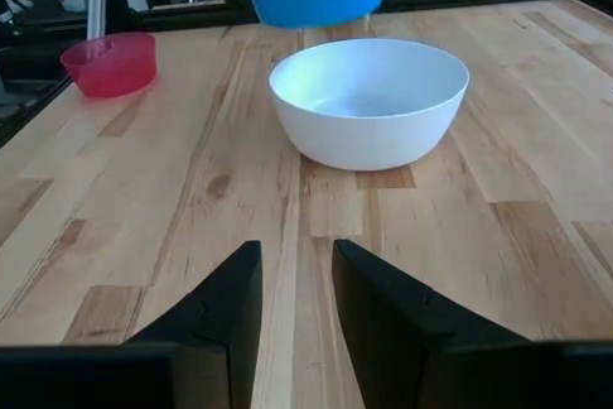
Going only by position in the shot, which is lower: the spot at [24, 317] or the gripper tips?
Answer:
In the shot, the spot at [24, 317] appears lower than the gripper tips.
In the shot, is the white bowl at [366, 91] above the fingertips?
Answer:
Yes.
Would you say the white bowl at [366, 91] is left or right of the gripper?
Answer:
For the white bowl, it's right.
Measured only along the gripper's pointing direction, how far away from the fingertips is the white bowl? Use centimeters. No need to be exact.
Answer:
31 centimetres in the pointing direction.
